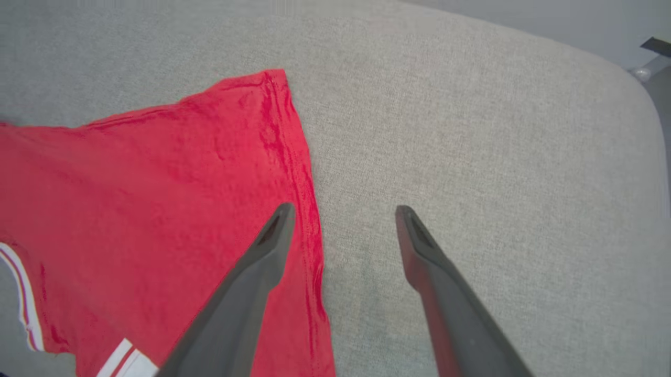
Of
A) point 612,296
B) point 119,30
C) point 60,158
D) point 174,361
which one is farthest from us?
point 119,30

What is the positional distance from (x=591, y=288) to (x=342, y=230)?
21.1cm

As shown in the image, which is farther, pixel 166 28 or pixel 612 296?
pixel 166 28

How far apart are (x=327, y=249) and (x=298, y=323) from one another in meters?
0.06

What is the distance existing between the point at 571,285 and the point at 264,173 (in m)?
0.27

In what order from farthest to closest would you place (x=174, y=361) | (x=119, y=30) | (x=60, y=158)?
(x=119, y=30), (x=60, y=158), (x=174, y=361)

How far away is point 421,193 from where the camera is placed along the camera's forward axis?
22.1 cm

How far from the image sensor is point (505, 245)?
21.2 centimetres

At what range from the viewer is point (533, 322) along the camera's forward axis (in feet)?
0.65

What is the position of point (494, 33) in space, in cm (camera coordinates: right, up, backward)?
(18.2, 17.5, -28.7)

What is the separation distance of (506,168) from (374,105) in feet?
0.43

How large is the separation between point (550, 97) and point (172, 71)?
0.39 meters

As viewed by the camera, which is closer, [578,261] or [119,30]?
[578,261]

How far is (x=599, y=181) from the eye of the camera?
23.0 cm

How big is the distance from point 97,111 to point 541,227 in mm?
426

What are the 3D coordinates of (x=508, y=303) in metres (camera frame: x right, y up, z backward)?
(0.138, -0.093, -0.201)

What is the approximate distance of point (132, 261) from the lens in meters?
0.21

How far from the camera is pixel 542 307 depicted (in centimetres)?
20.0

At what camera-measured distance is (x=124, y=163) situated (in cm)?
23.0

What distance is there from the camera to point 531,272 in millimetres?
207

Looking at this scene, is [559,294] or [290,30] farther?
[290,30]

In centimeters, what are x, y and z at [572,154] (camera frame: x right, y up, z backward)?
(22.6, 3.0, -23.7)

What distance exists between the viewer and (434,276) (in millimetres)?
75
